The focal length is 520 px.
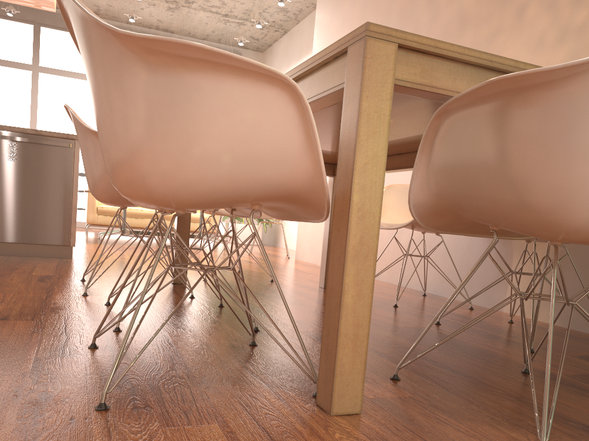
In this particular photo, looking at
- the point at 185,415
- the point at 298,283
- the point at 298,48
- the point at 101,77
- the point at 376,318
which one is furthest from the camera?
the point at 298,48

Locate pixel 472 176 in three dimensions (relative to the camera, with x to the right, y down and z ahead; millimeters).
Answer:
(402, -99, 1189)

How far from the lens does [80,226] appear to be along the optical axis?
28.0 ft

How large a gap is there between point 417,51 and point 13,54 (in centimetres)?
862

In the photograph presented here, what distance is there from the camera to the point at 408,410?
1147 mm

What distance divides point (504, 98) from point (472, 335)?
1294 mm

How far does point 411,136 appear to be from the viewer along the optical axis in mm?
2119

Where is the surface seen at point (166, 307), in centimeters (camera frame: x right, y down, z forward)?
(-54, 37, 216)

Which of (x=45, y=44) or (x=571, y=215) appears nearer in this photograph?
(x=571, y=215)

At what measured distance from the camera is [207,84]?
3.43 feet

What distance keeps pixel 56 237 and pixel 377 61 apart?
3.28 m

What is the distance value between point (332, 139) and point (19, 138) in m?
2.43

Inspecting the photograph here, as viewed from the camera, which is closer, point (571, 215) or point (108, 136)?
point (571, 215)

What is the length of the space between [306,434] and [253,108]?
0.66 metres

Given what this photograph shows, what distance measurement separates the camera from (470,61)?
1.18 meters

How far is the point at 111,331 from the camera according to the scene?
1.66 metres

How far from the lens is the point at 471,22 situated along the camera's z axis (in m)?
3.41

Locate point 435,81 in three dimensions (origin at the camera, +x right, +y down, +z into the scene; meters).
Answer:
(0.30, -0.30, 1.16)

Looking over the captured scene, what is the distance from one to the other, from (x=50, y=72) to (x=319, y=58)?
8286 mm

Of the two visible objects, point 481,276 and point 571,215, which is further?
point 481,276

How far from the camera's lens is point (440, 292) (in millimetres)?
3409

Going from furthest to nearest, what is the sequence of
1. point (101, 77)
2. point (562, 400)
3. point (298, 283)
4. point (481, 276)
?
point (298, 283) → point (481, 276) → point (562, 400) → point (101, 77)

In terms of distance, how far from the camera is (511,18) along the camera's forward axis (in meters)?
3.10
